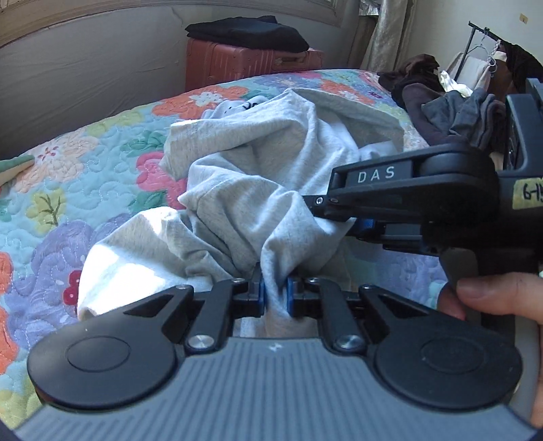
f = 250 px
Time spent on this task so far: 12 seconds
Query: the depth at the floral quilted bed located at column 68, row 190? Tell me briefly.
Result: About 218mm.
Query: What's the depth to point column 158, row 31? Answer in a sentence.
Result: That's 570mm.
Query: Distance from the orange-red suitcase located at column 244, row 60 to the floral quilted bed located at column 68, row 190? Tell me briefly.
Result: 502mm
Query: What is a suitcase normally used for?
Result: Carrying clothes and belongings when travelling
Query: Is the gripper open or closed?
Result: The gripper is closed on the light-coloured cloth.
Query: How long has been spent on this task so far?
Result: 12 seconds
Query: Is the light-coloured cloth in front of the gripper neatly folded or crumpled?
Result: The light-coloured cloth is crumpled.
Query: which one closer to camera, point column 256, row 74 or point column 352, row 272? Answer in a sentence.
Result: Point column 352, row 272 is nearer.
